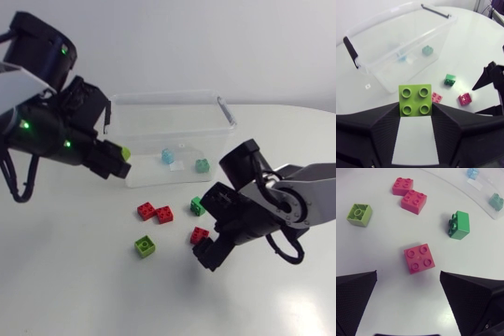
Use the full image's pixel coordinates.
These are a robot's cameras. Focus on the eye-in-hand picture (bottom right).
Query: What does the red brick at pixel 418,259 measure across?
Result: 3.2 centimeters.
Query: What's the camera depth reading for the red brick at pixel 418,259?
Result: 12.9 centimeters.
Query: How far away from the viewer does the dark green brick at pixel 459,225 sit?
Result: 12.8 centimeters.
